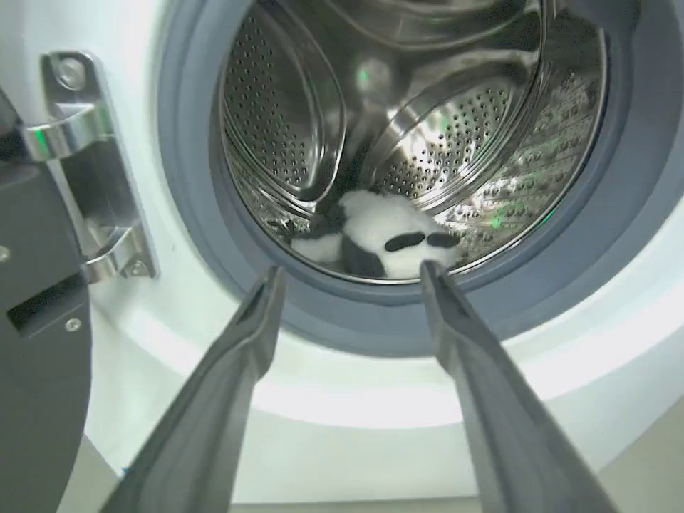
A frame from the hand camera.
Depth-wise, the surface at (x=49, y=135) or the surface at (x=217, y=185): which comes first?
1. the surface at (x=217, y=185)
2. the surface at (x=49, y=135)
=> 2
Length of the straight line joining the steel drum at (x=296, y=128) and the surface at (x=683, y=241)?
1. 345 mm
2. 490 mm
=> 2
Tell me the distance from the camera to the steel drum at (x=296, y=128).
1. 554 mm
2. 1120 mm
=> 1
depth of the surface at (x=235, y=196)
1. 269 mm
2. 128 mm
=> 1
